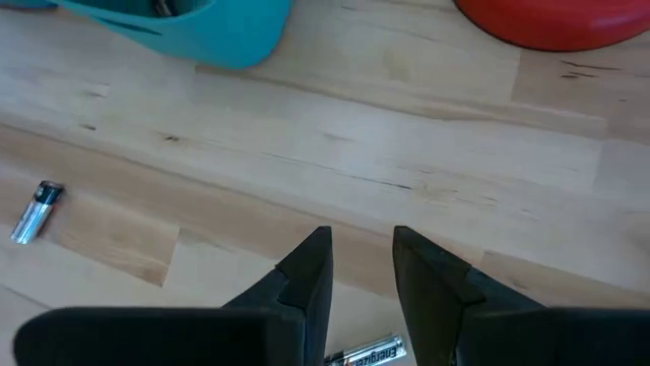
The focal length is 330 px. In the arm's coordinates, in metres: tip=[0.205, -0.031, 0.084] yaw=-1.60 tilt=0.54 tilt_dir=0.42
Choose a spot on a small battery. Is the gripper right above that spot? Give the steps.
Small battery: at (382, 351)
Going straight down, the gripper lands at: (386, 236)
Offset right in the picture ≈ -0.002 m
Offset up in the picture ≈ -0.063 m
Picture right, in the arm's axes = (cos(yaw), sin(yaw)) = (cos(-1.60), sin(-1.60)) = (-0.029, -1.000)
Picture up, in the arm's axes = (-sin(yaw), cos(yaw)) = (1.000, -0.029)
Move = offset right · picture right + offset up · picture up = -0.002 · (-0.029, -1.000) + (-0.063) · (1.000, -0.029) = (-0.063, 0.004) m
Target = tip + move = (0.205, -0.031) + (-0.063, 0.004) = (0.142, -0.027) m
Distance to move = √((-0.063)² + 0.004²) = 0.063 m
Lined up (within 0.02 m)? 0.063 ≥ 0.02, so no
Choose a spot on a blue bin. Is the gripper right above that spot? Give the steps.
Blue bin: at (221, 32)
Going straight down, the gripper lands at: (386, 236)
Offset right in the picture ≈ -0.078 m
Offset up in the picture ≈ 0.106 m
Picture right, in the arm's axes = (cos(yaw), sin(yaw)) = (cos(-1.60), sin(-1.60)) = (-0.029, -1.000)
Picture up, in the arm's axes = (-sin(yaw), cos(yaw)) = (1.000, -0.029)
Move = offset right · picture right + offset up · picture up = -0.078 · (-0.029, -1.000) + 0.106 · (1.000, -0.029) = (0.108, 0.075) m
Target = tip + move = (0.205, -0.031) + (0.108, 0.075) = (0.313, 0.044) m
Distance to move = √(0.108² + 0.075²) = 0.131 m
Lined up (within 0.02 m)? 0.131 ≥ 0.02, so no
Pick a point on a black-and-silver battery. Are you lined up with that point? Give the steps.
Black-and-silver battery: at (48, 192)
Going straight down, the gripper lands at: (386, 236)
Offset right in the picture ≈ -0.249 m
Offset up in the picture ≈ 0.030 m
Picture right, in the arm's axes = (cos(yaw), sin(yaw)) = (cos(-1.60), sin(-1.60)) = (-0.029, -1.000)
Picture up, in the arm's axes = (-sin(yaw), cos(yaw)) = (1.000, -0.029)
Move = offset right · picture right + offset up · picture up = -0.249 · (-0.029, -1.000) + 0.030 · (1.000, -0.029) = (0.037, 0.248) m
Target = tip + move = (0.205, -0.031) + (0.037, 0.248) = (0.242, 0.217) m
Distance to move = √(0.037² + 0.248²) = 0.251 m
Lined up (within 0.02 m)? 0.251 ≥ 0.02, so no
